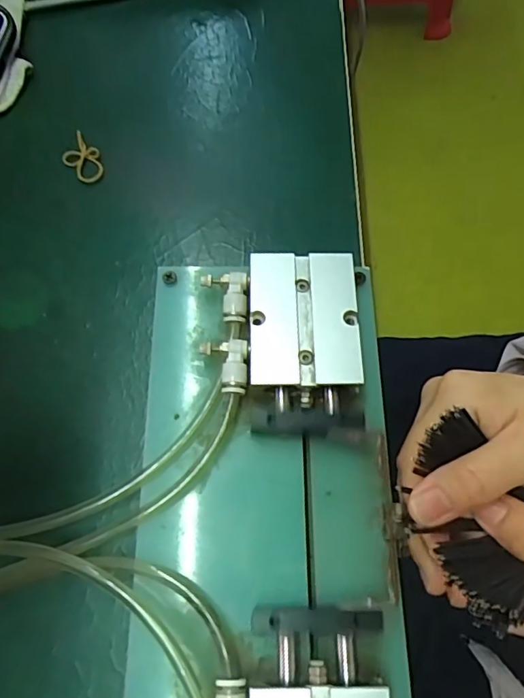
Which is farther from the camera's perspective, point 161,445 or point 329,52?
point 329,52

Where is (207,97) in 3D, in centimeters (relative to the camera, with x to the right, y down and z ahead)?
(-3.7, -17.2, 34.9)

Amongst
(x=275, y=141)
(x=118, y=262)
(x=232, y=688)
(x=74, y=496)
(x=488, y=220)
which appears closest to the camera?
(x=232, y=688)

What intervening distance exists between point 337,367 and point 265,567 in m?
0.099

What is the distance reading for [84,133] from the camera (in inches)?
13.25

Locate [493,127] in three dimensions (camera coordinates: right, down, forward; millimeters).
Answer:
(626, -598, 1379)

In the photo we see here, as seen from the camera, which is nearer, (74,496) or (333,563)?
(333,563)

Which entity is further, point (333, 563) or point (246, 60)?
point (246, 60)

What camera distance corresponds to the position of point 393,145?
139.2 centimetres

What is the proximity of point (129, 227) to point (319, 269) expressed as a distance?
0.126 meters

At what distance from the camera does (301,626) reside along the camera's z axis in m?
0.206

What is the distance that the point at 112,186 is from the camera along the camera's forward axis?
327 millimetres

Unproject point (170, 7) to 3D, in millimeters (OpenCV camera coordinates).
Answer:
(-68, -256, 382)

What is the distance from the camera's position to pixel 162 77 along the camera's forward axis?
357 millimetres

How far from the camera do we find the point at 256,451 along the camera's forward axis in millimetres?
251

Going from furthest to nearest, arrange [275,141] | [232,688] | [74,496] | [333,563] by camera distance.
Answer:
1. [275,141]
2. [74,496]
3. [333,563]
4. [232,688]

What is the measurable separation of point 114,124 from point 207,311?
15.8 cm

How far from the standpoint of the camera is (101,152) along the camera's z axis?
1.095 ft

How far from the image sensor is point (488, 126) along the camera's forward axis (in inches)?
54.16

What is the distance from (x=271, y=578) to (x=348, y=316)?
13.0cm

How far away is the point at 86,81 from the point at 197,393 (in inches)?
9.58

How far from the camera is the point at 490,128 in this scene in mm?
1381

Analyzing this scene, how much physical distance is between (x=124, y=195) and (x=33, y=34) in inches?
6.27
